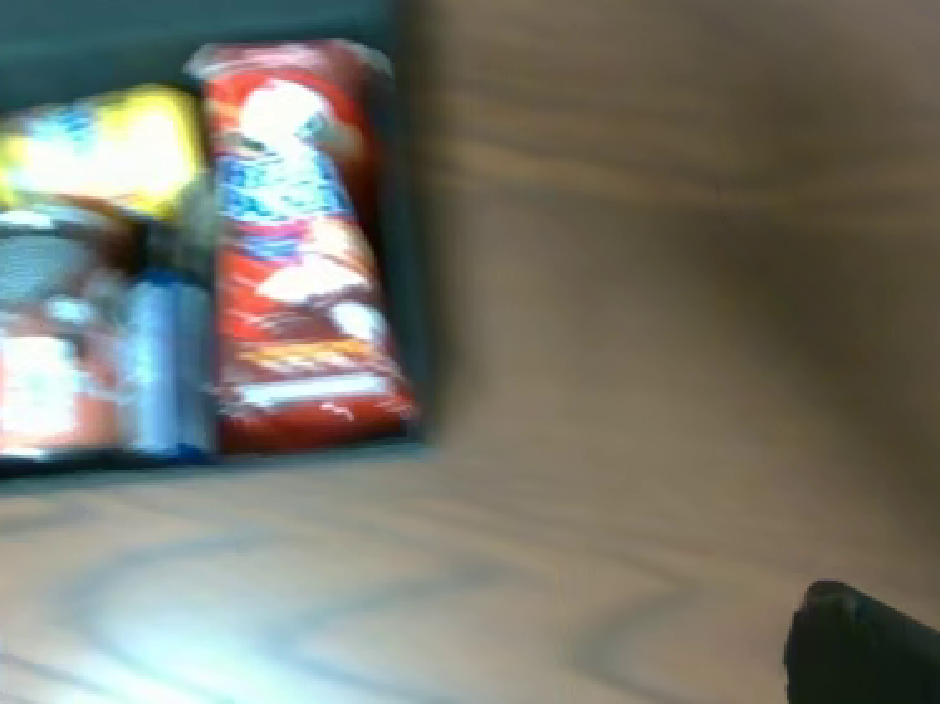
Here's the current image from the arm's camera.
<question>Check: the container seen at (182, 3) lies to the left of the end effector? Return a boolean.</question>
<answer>True</answer>
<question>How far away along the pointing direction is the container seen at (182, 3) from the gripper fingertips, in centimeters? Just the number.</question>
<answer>30.7</answer>
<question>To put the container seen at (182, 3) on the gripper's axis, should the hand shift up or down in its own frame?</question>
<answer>up</answer>
